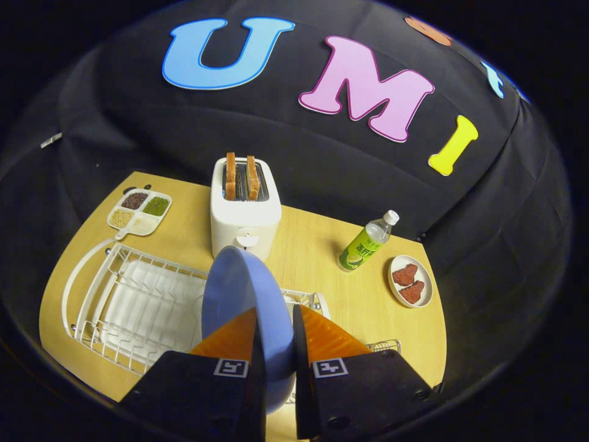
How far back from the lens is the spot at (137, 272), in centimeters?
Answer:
29.2 centimeters
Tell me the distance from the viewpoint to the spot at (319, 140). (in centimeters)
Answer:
50.3 centimeters
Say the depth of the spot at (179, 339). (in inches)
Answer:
9.4 inches
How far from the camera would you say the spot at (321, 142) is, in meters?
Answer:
0.508 meters
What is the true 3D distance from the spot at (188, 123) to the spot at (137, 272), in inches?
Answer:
17.6 inches
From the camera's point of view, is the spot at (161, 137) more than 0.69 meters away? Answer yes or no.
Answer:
no
